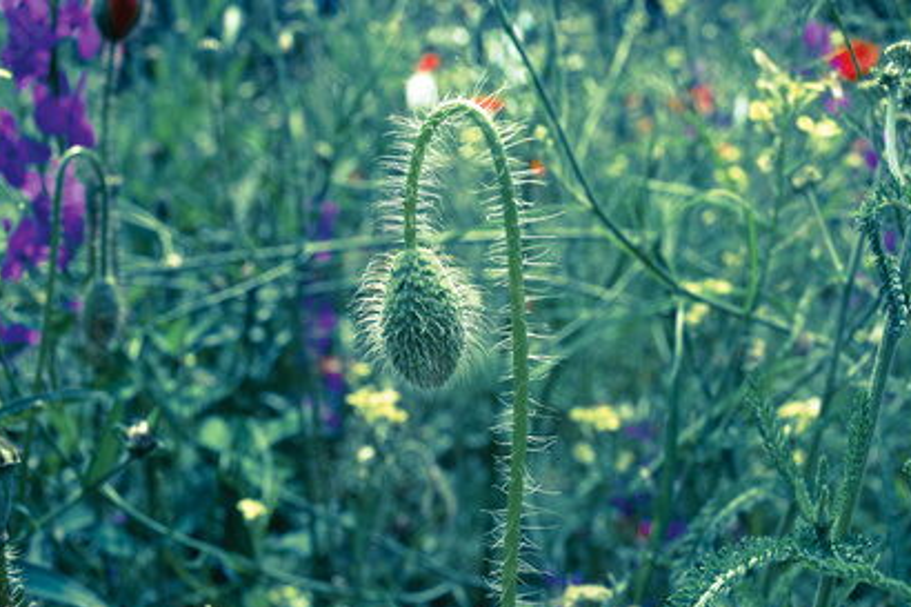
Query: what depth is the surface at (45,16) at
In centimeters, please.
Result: 26cm
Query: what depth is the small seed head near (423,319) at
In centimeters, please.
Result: 18cm
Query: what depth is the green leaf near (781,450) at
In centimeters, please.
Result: 18cm
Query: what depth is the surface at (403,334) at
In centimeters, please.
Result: 18cm
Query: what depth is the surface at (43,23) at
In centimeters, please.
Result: 26cm
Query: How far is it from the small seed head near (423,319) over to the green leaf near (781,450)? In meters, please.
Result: 0.05m
